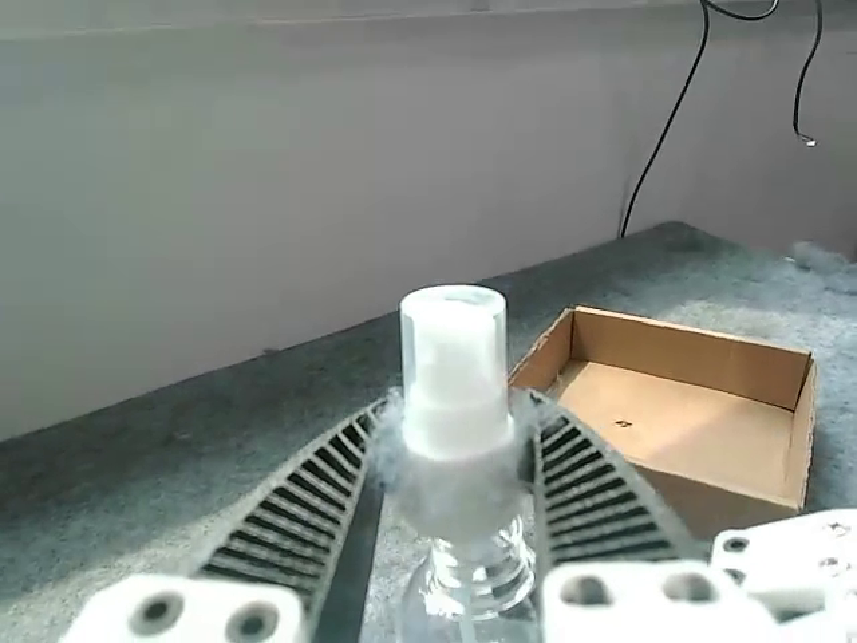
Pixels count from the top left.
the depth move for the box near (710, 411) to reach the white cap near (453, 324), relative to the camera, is closer
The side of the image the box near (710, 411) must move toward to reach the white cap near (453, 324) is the left.
